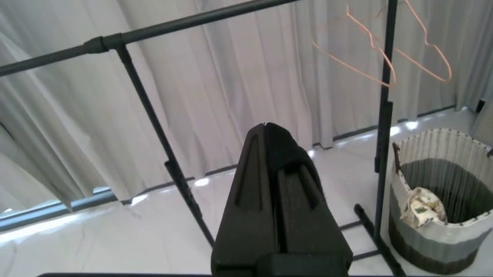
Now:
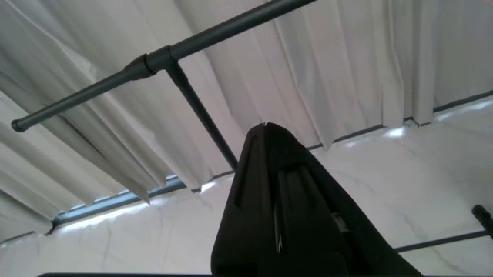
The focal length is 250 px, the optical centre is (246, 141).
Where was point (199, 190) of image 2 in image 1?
[129, 202]
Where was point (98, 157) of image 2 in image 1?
[21, 159]
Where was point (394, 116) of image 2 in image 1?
[306, 142]
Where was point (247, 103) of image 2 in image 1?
[184, 118]
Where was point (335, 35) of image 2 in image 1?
[259, 69]
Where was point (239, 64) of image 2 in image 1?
[180, 82]
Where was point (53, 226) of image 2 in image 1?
out of view
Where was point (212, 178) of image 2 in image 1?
[145, 191]
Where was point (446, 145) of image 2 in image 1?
[341, 163]
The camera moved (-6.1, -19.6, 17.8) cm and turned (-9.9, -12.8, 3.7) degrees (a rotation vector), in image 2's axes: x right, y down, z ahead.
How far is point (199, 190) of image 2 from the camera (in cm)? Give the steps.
Match in image 1: (129, 202)
Lens distortion: small
Without the rotation = (129, 202) rotated by (9.9, 12.8, -3.7) degrees = (196, 160)
Disparity in y = 160 - 190 = -30 px
Pixels from centre = 160 - 141 = 19 px
Depth = (focal length * move down - pixels from centre * move ahead) / disparity = (250 * (-19.6) - 19 * 17.8) / (-30) = (-4900 - 338.2) / (-30) = -5238.2 / (-30) = 174.6 cm
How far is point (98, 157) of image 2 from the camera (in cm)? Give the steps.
Match in image 1: (21, 159)
Lens distortion: small
Without the rotation = (21, 159) rotated by (9.9, 12.8, -3.7) degrees = (107, 127)
Disparity in y = 127 - 157 = -30 px
Pixels from centre = 127 - 141 = -14 px
Depth = (focal length * move down - pixels from centre * move ahead) / disparity = (250 * (-19.6) - (-14) * 17.8) / (-30) = (-4900 - (-249.2)) / (-30) = -4650.8 / (-30) = 155.0 cm
